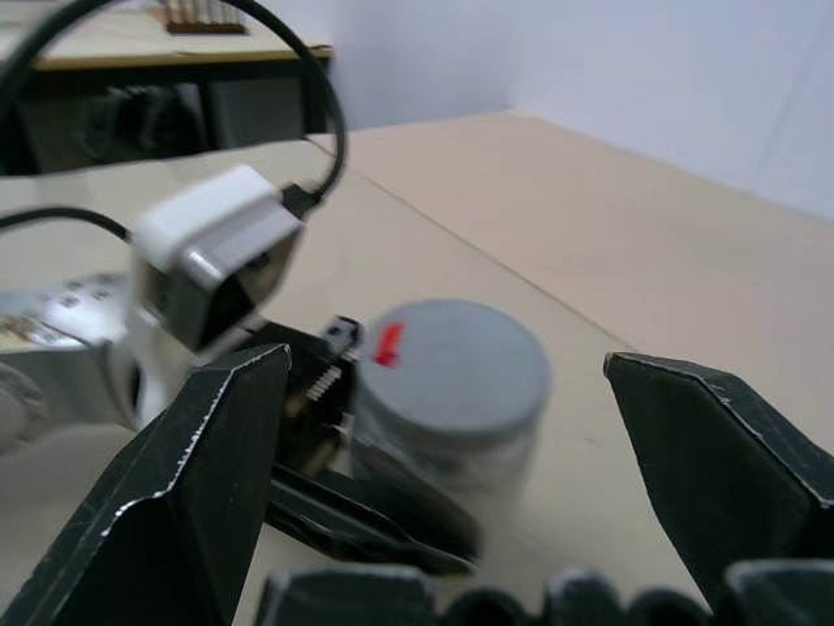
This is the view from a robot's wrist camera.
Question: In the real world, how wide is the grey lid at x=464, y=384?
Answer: Approximately 2.1 in.

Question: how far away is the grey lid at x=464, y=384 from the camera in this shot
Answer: I'd estimate 5.6 in.

